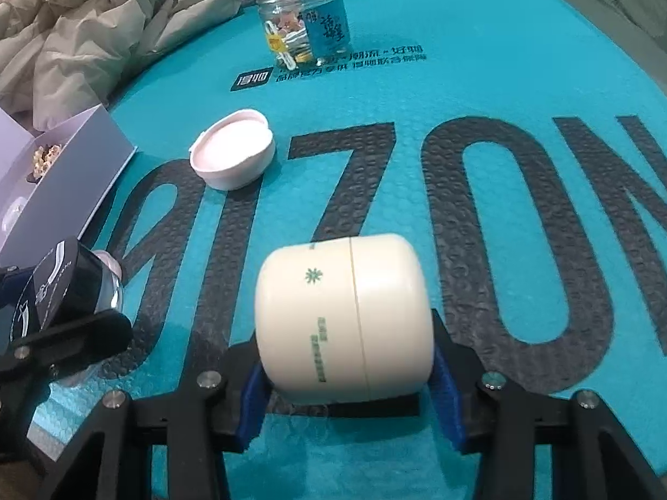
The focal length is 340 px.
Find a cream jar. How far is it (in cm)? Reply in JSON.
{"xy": [345, 319], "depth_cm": 8.6}
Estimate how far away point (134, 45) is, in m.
0.358
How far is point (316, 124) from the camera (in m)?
0.226
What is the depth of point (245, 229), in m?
0.183
